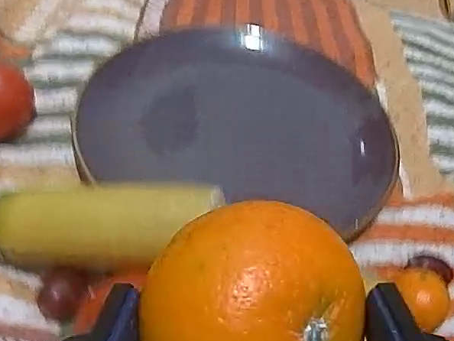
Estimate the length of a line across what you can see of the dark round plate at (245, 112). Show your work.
True span ≈ 19.3 cm
Edge pixels: (87, 83), (398, 153)
Span in the image = √((398 - 87)² + (153 - 83)²) = 319 px
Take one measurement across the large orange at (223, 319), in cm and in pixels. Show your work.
True span ≈ 5.3 cm
Edge pixels: (140, 319), (363, 319)
Span in the image = 363 - 140 = 223 px
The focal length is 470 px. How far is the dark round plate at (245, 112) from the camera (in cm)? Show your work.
Depth = focal length · true span / span in the image = 470 · 19.3 / 319 = 28.4 cm
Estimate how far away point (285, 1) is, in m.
0.405
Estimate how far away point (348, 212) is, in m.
0.241
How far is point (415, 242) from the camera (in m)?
0.249
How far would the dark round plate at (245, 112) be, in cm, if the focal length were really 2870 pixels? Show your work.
Depth = focal length · true span / span in the image = 2870 · 19.3 / 319 = 173.6 cm
